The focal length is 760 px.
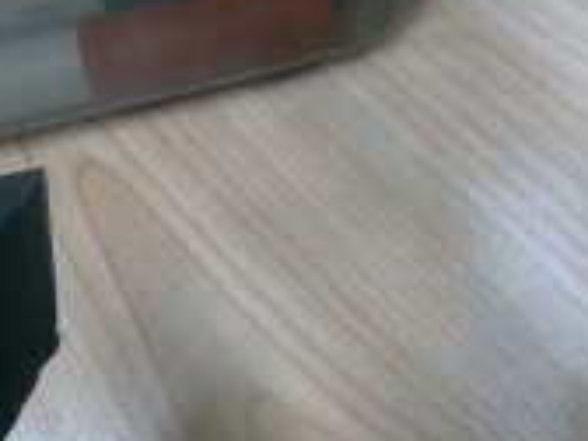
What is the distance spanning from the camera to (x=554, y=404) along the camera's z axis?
117mm

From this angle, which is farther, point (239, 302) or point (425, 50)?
point (425, 50)

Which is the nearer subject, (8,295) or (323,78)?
(8,295)

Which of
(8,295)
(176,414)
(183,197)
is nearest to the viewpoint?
(8,295)

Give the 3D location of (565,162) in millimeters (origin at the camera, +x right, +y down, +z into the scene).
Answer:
(49, -11, 138)

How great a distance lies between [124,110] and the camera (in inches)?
5.98

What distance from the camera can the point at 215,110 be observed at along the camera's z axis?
15.0 cm

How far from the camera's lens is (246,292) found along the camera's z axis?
130mm

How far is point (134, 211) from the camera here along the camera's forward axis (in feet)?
0.461

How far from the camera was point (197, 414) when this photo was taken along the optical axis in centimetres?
12.1

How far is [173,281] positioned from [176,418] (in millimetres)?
24

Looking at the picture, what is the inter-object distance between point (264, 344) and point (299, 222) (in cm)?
2.3

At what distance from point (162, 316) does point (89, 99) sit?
46mm

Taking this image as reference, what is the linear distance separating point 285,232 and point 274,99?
1.19 inches

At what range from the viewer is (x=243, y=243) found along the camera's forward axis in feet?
0.444

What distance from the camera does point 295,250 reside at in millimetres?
133

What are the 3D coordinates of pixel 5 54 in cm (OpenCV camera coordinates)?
(-5.5, -3.2, 14.4)

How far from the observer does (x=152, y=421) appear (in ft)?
0.396

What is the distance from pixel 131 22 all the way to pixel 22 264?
75 mm

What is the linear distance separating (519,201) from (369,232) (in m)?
0.027

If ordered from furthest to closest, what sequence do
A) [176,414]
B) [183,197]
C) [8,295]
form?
[183,197], [176,414], [8,295]

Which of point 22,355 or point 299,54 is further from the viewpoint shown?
point 299,54

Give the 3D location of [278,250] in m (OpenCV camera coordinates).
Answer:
(-0.003, 0.005, 0.134)
